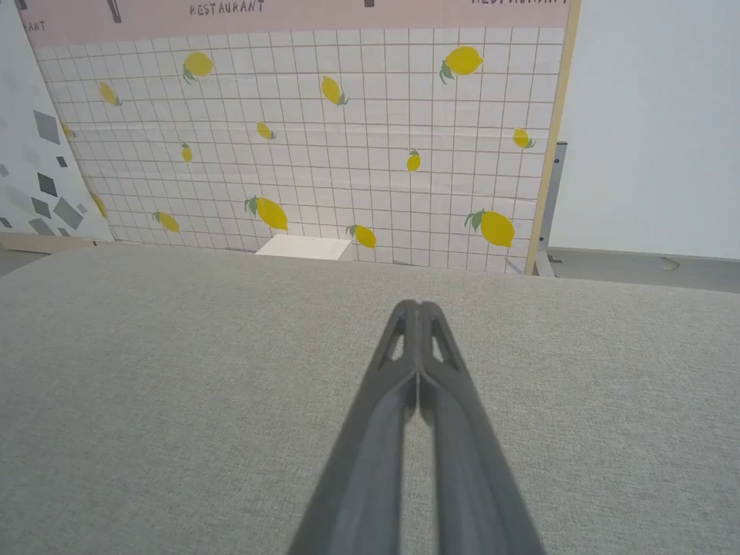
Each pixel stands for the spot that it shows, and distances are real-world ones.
As the crow flies, the spot at pixel (400,177) to the spot at pixel (539,365) is 688 millimetres.
Taking depth into account, the spot at pixel (308,336) and the spot at pixel (81,284) are 320 millimetres apart.
Going straight from the spot at pixel (677,422) to the spot at pixel (313,276) covers 353 millimetres.
The range from the camera to the spot at pixel (677,422) is 233 millimetres.
The estimated depth of the spot at pixel (539,365) from the camera is 288 millimetres.
The depth of the spot at pixel (81,284) is 473 millimetres.
The picture puts the spot at pixel (313,276) at a depth of 441 millimetres.
From the camera, the spot at pixel (400,177) is more distant than the spot at pixel (308,336) by 562 millimetres.
